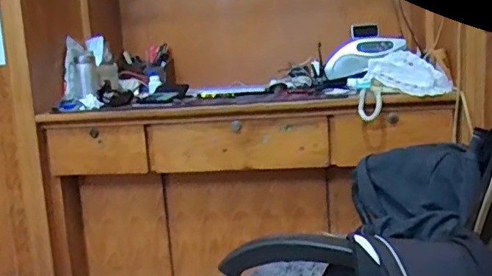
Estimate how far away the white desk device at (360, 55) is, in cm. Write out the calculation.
Opposite edges: (328, 79), (402, 38)
True size ≈ 28.1 cm
Size in pixels = sqrt((402 - 328)^2 + (79 - 38)^2) = 85 px
Focal length ≈ 520 px
Distance = focal length * true size / size in pixels = 520 * 28.1 / 85 = 171.9 cm
